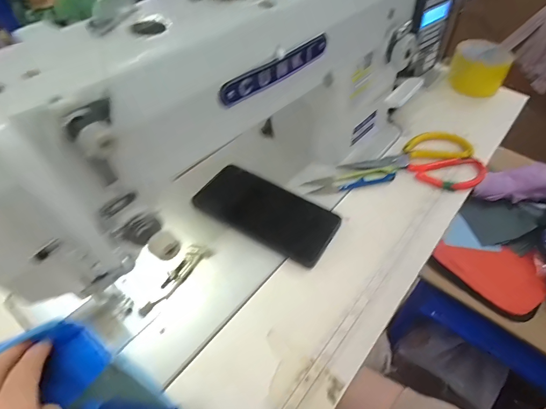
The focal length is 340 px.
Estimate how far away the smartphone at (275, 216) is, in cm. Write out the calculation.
Edge pixels: (209, 181), (327, 244)
Real size parallel to the image plane ≈ 15.4 cm
Apparent size = √((327 - 209)² + (244 - 181)²) = 134 px
Depth = focal length · real size / apparent size = 340 · 15.4 / 134 = 39.1 cm
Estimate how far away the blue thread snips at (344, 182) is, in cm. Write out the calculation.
Edge pixels: (307, 192), (396, 173)
Real size parallel to the image plane ≈ 11.7 cm
Apparent size = √((396 - 307)² + (192 - 173)²) = 91 px
Depth = focal length · real size / apparent size = 340 · 11.7 / 91 = 43.7 cm
